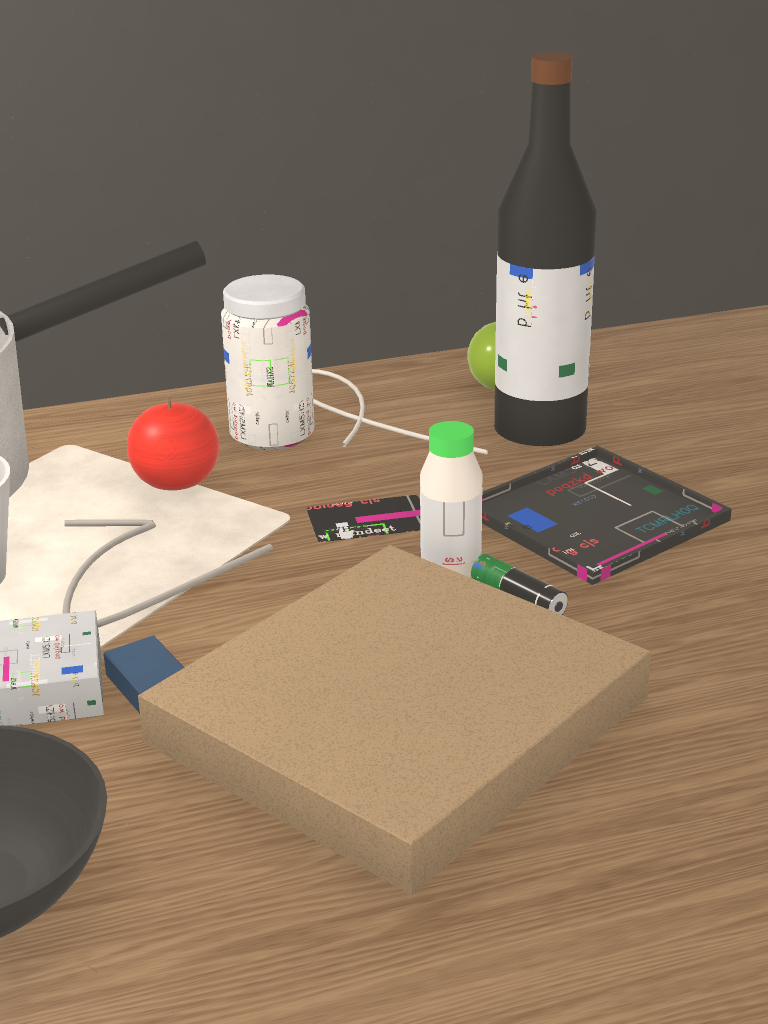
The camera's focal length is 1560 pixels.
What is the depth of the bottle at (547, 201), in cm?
121.1
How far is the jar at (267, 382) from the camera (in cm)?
124.6
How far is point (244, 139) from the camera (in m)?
1.598
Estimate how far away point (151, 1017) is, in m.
0.736
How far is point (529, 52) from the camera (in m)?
1.649
